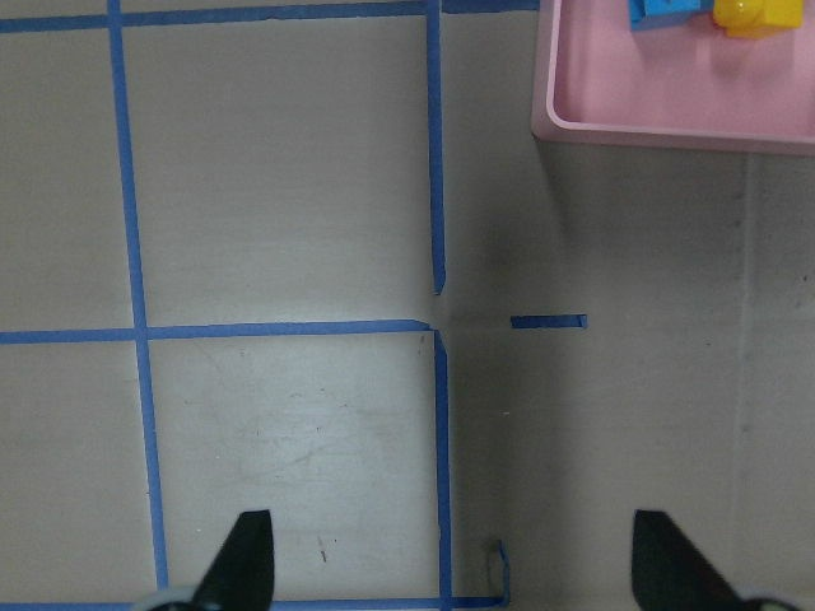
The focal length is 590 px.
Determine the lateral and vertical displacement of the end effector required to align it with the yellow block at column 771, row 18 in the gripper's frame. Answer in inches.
9.1 in to the right, 8.9 in up.
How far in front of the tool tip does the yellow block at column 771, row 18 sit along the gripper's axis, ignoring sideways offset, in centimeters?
Approximately 27.0 cm.
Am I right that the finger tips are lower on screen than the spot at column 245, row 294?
Yes.
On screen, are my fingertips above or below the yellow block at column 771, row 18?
Below.
